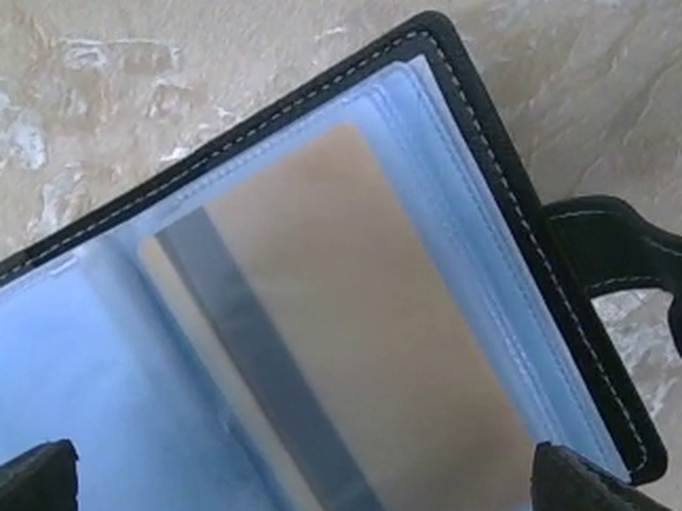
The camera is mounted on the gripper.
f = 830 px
(1) How far the fingers are from the card holder at (302,351)?
[a] 9.8 cm [b] 2.8 cm [c] 5.2 cm
Solution: [b] 2.8 cm
